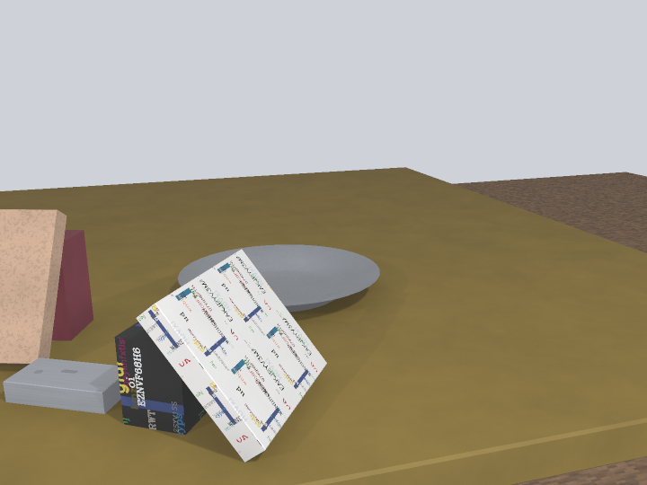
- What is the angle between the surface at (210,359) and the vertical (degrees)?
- About 38 deg.
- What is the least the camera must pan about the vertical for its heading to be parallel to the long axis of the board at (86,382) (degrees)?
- About 76 deg.
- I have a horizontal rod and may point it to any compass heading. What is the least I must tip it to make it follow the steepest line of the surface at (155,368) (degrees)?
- About 90 deg.
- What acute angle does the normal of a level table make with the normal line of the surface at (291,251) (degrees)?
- About 25 deg.
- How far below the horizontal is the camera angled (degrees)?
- About 15 deg.
